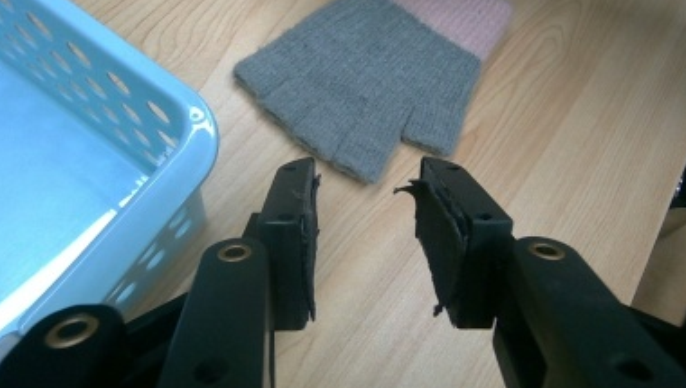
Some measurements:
From the lens, point (398,269) is about 18.6 centimetres away.
The distance between the lens and point (51,257) is 15.7 centimetres.
Point (255,134) is at a depth of 19.5 centimetres.
Of point (246,71) and point (564,134), the one with the larger depth is point (564,134).
Looking through the camera, point (2,71) is about 17.6 centimetres away.
The range from the camera to point (372,120) is 21.0 centimetres.
